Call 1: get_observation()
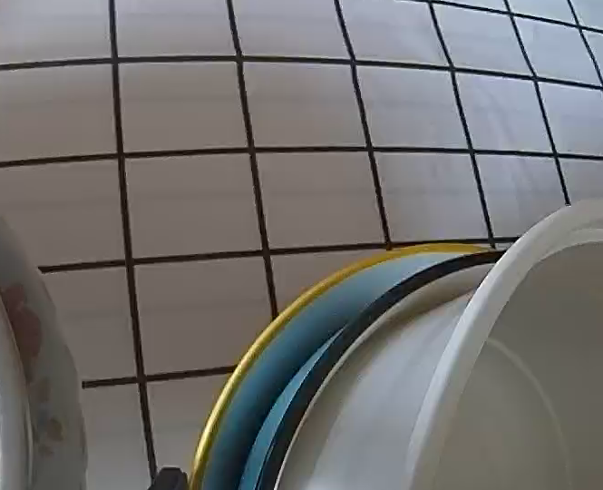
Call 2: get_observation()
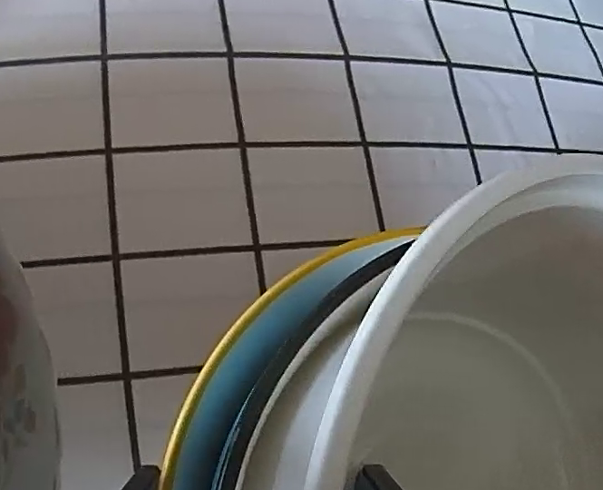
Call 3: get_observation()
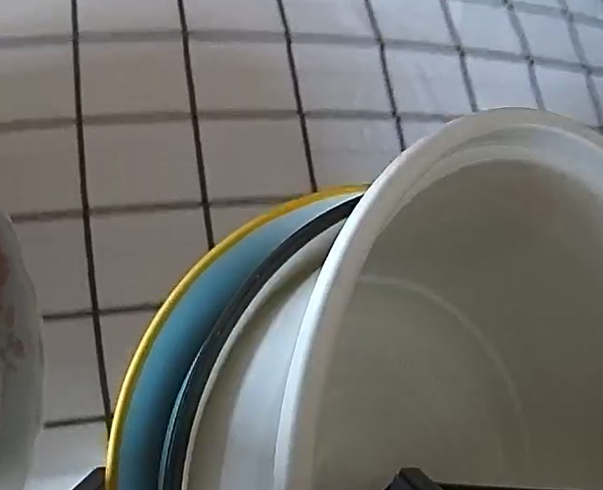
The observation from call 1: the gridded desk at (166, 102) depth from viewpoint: 24.2 cm.
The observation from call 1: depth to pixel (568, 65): 31.7 cm.
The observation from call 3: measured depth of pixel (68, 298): 23.9 cm.
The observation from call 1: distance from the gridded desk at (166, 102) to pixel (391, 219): 9.4 cm.
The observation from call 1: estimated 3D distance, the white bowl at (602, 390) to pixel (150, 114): 17.5 cm.
